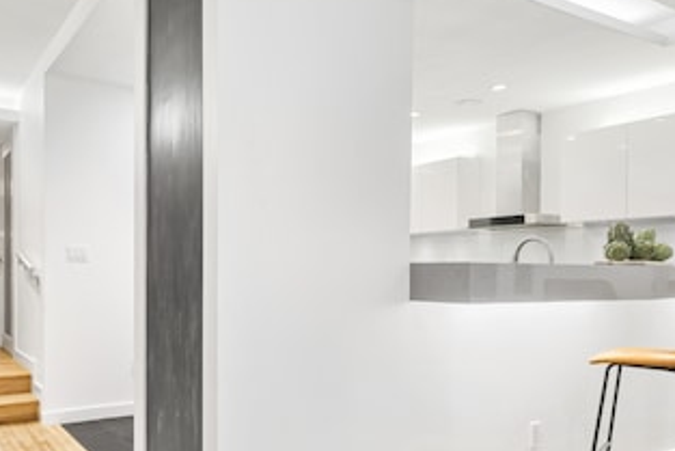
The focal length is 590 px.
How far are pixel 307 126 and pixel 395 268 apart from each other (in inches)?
25.9

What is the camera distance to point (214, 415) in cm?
191

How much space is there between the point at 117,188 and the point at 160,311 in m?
2.29

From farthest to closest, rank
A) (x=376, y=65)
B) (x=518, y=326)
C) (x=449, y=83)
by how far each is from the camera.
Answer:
1. (x=449, y=83)
2. (x=518, y=326)
3. (x=376, y=65)

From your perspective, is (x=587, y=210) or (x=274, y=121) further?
(x=587, y=210)

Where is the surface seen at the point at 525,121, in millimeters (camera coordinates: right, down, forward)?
(1619, -932, 6046)

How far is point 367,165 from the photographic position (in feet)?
7.70

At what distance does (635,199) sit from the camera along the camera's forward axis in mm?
5125

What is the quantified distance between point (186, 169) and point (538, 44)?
3006 millimetres

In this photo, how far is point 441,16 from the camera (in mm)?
3776

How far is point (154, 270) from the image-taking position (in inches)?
94.1

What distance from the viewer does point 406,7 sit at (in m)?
2.52

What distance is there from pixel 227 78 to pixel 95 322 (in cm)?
283

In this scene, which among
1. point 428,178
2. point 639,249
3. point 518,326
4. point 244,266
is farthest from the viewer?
point 428,178

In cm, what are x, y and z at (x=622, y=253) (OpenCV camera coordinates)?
(140, 16, 348)

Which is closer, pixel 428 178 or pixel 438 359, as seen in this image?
pixel 438 359

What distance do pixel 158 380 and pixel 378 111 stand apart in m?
1.38

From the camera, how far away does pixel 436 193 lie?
6.68 m

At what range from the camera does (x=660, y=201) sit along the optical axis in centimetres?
498

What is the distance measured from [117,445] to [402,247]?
7.64 ft

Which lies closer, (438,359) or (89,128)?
(438,359)

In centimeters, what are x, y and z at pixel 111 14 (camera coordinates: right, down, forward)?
(-124, -115, 310)

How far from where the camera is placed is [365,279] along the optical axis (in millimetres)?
2304
